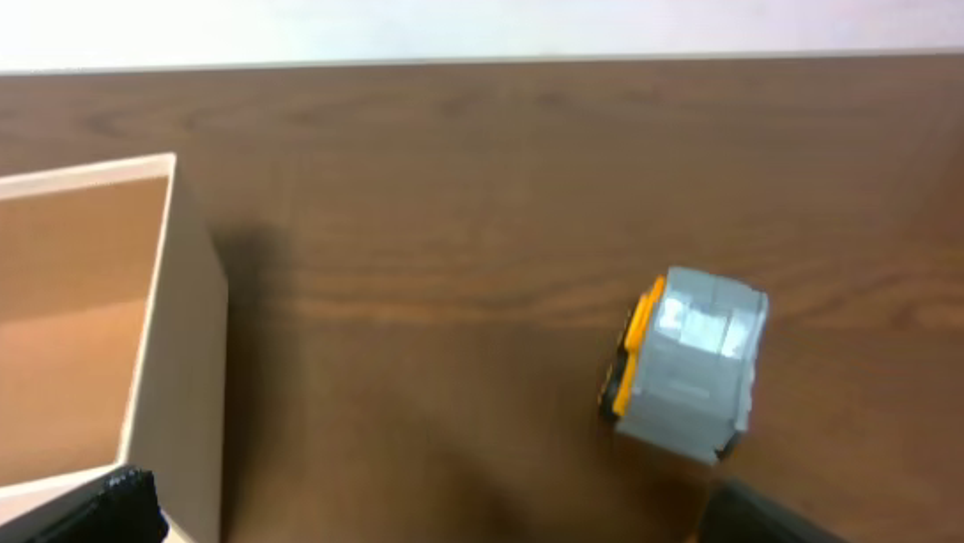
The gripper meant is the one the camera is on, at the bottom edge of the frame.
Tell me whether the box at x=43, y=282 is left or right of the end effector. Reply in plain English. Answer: To line up with the box at x=43, y=282, the gripper must shift left.
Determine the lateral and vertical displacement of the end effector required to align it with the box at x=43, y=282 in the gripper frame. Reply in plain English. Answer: Aligning the claw with the box at x=43, y=282 in the gripper's frame takes 9.0 inches left and 2.2 inches down.
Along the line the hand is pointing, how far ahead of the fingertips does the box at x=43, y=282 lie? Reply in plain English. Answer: To be level with the box at x=43, y=282, the gripper must still advance 9.6 inches.
